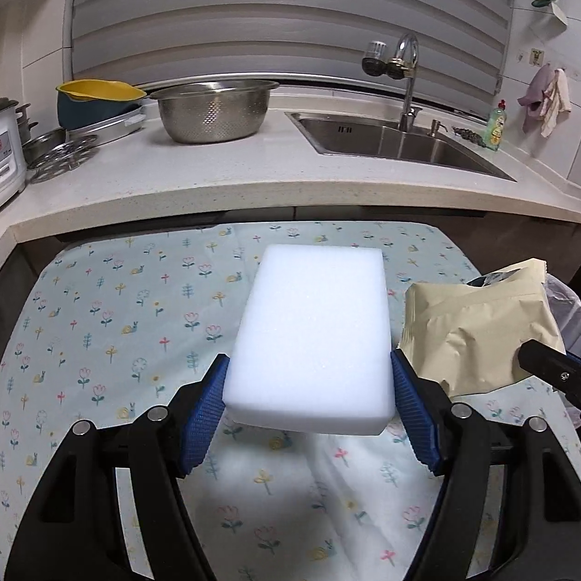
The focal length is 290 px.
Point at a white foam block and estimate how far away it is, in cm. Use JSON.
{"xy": [309, 365], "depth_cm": 10.9}
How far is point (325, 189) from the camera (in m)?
0.394
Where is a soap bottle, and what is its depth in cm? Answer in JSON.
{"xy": [492, 137], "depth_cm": 83.2}
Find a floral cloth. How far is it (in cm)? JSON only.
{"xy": [122, 321], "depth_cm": 26.3}
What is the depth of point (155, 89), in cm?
65.5
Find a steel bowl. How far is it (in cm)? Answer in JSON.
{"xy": [217, 111], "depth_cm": 43.6}
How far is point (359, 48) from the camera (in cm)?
70.7
